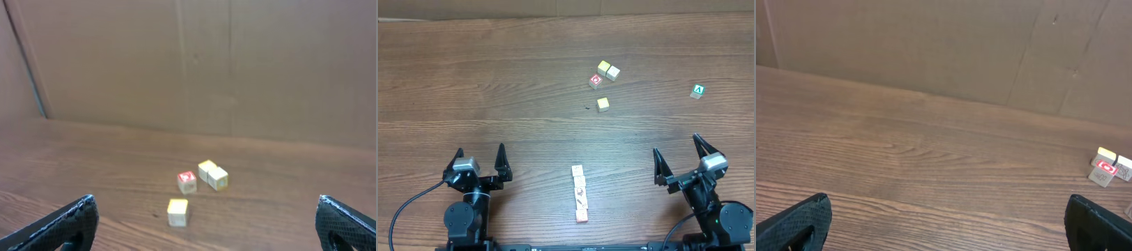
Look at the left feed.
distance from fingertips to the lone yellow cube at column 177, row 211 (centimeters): 30
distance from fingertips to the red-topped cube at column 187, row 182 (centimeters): 36
